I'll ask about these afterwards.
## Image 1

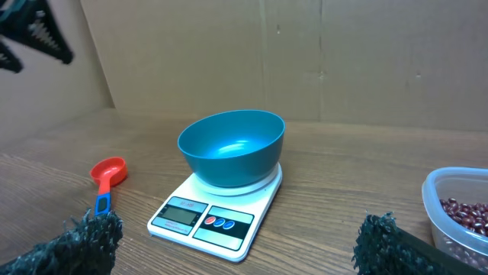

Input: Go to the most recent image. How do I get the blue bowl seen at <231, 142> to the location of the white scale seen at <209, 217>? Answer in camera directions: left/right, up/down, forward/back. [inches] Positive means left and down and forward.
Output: 1.0, 3.9, -5.0
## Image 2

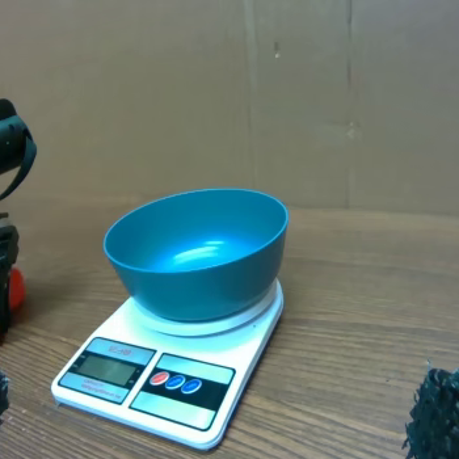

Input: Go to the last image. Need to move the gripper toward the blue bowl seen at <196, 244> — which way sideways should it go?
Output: left
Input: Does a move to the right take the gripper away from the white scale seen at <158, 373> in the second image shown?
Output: yep
